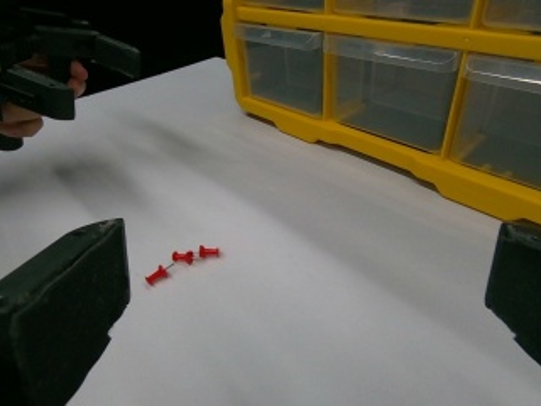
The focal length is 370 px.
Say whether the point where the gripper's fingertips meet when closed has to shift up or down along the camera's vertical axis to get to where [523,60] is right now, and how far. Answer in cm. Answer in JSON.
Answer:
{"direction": "up", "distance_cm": 9.2}

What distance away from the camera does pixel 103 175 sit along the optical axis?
364 mm

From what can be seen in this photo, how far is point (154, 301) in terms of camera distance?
0.227 m

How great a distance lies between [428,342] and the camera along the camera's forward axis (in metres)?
0.189

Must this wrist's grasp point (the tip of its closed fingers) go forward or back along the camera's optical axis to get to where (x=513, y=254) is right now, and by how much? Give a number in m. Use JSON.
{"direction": "back", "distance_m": 0.037}

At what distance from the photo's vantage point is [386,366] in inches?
7.14

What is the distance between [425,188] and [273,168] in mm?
134

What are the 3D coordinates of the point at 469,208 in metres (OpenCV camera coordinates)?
(0.148, 0.004, 0.274)

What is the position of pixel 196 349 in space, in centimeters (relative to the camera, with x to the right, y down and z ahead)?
(-4.0, 7.9, 19.8)

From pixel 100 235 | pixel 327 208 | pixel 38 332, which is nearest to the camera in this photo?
pixel 38 332

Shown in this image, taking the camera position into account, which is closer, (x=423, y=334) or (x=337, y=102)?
(x=423, y=334)

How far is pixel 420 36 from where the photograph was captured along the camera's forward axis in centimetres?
25.5

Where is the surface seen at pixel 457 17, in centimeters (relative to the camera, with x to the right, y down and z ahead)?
(12.3, -12.2, 24.0)

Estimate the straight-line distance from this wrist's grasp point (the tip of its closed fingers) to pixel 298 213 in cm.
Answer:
17.5

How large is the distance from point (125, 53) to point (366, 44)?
20.0 centimetres

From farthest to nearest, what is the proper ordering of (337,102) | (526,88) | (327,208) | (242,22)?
(242,22), (337,102), (327,208), (526,88)

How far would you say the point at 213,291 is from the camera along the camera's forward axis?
0.230 metres

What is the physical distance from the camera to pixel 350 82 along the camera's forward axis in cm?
32.7

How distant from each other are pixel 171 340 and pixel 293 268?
0.086m

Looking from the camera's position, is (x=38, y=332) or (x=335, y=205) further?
(x=335, y=205)

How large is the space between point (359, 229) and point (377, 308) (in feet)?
0.230

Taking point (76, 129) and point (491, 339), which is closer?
point (491, 339)

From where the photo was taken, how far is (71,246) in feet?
0.245

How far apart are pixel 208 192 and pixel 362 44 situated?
0.573 ft

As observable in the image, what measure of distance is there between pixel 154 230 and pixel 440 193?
0.745 feet

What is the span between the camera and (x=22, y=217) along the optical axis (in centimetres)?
31.5

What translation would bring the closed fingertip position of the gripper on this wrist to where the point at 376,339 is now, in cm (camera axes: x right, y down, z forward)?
(4.7, 6.5, 8.1)
